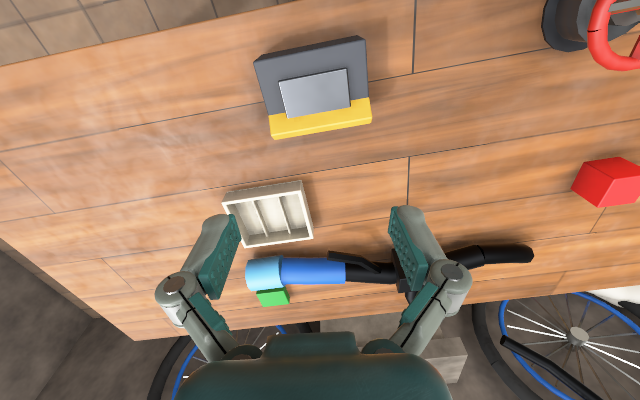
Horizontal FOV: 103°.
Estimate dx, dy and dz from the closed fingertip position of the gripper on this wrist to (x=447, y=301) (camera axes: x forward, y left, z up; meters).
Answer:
(-0.040, -0.043, -0.022)

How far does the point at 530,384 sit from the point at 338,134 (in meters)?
1.692

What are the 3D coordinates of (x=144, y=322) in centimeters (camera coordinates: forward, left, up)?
(61.9, 42.6, -29.7)

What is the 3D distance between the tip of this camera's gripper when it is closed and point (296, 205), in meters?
0.296

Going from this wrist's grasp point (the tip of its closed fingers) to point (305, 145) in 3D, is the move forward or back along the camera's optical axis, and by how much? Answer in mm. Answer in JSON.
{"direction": "forward", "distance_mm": 233}

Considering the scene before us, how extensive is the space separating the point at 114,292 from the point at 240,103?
517 mm

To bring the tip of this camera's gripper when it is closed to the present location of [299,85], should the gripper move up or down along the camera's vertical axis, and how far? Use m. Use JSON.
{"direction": "up", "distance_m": 0.125}

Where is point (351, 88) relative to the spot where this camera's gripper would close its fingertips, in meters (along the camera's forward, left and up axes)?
(0.143, -0.035, 0.125)

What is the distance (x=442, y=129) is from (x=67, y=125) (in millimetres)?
491

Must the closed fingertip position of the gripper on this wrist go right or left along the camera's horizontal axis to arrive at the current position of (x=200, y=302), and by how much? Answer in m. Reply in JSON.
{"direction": "left", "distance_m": 0.035}

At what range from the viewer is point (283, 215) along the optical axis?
40.9 cm

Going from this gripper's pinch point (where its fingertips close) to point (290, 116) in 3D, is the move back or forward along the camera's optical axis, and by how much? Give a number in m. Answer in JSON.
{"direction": "forward", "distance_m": 0.154}

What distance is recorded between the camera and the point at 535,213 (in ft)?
1.431

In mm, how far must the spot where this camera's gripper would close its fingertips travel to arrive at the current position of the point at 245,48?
254

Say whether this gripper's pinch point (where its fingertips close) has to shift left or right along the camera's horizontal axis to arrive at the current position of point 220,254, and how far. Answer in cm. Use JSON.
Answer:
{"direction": "left", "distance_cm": 3.5}

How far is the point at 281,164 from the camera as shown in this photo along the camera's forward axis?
37.0 cm

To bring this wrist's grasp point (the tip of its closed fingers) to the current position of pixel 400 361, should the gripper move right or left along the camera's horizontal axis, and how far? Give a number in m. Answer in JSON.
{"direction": "right", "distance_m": 0.020}

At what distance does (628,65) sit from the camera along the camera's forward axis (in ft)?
0.756

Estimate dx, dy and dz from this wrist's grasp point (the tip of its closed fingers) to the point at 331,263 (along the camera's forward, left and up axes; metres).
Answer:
(0.332, -0.023, -0.102)

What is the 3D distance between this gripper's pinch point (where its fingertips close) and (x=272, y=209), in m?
0.307
